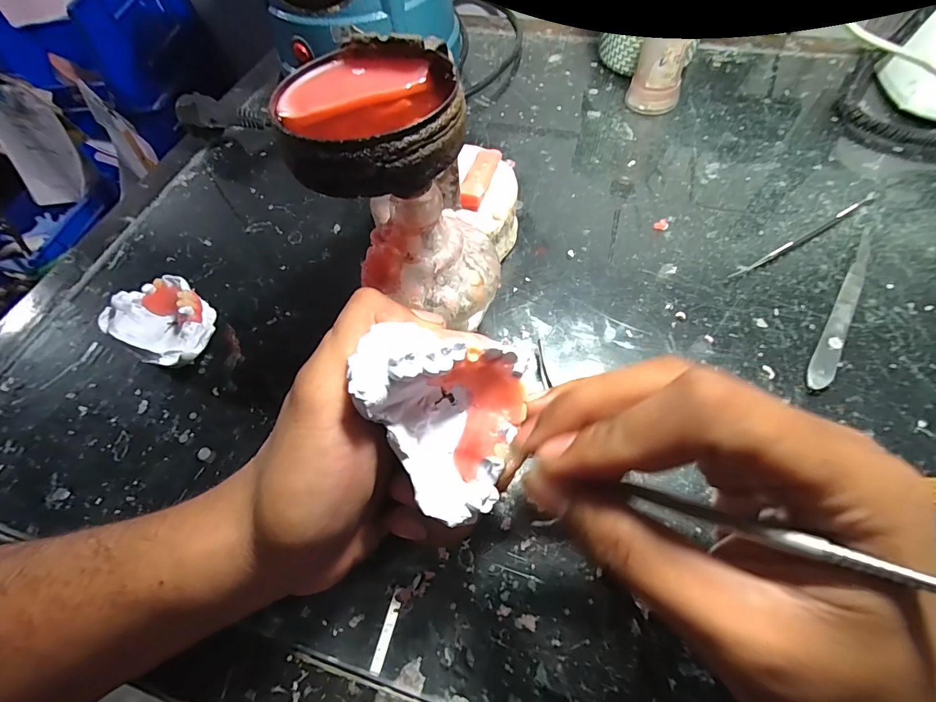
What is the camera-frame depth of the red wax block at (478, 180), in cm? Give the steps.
Opposite edges: (491, 149), (463, 209)
True size across the view ≈ 4.3 cm
Size in pixels = √((491 − 463)² + (209 − 149)²) = 66 px
Focal length ≈ 410 px
Depth = focal length × true size / size in pixels = 410 × 4.3 / 66 = 26.7 cm
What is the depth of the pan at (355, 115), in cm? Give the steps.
Opposite edges: (269, 112), (467, 112)
True size across the view ≈ 7.7 cm
Size in pixels = 467 − 269 = 198 px
Depth = focal length × true size / size in pixels = 410 × 7.7 / 198 = 15.9 cm
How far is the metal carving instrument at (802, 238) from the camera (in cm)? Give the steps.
Opposite edges: (728, 280), (875, 198)
True size across the view ≈ 11.5 cm
Size in pixels = √((875 − 728)² + (280 − 198)²) = 168 px
Depth = focal length × true size / size in pixels = 410 × 11.5 / 168 = 28.1 cm
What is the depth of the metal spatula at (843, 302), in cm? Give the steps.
Opposite edges: (869, 228), (814, 391)
True size across the view ≈ 10.6 cm
Size in pixels = √((869 − 814)² + (391 − 228)²) = 172 px
Depth = focal length × true size / size in pixels = 410 × 10.6 / 172 = 25.3 cm
